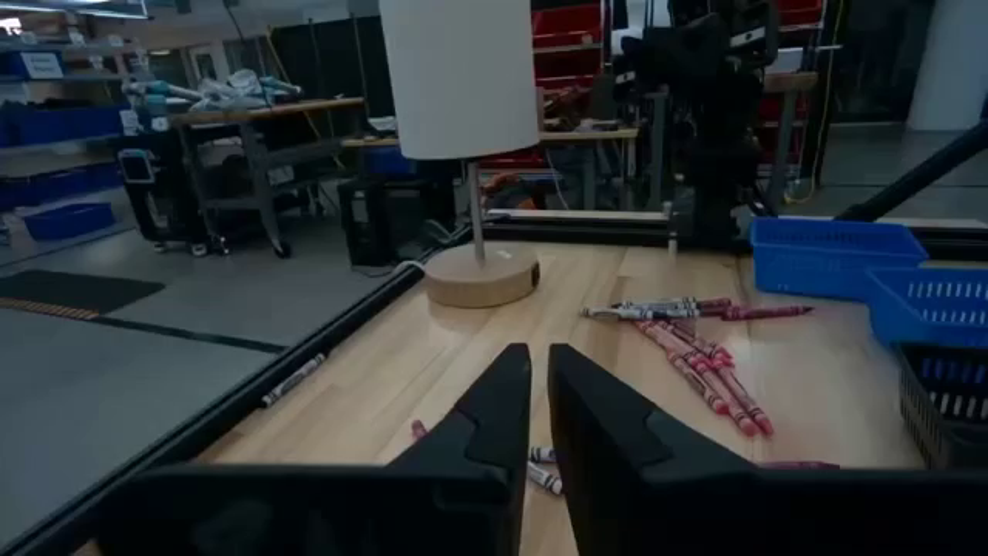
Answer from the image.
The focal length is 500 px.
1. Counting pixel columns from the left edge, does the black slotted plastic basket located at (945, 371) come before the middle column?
no
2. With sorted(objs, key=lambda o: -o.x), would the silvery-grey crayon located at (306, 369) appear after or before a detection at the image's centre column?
after
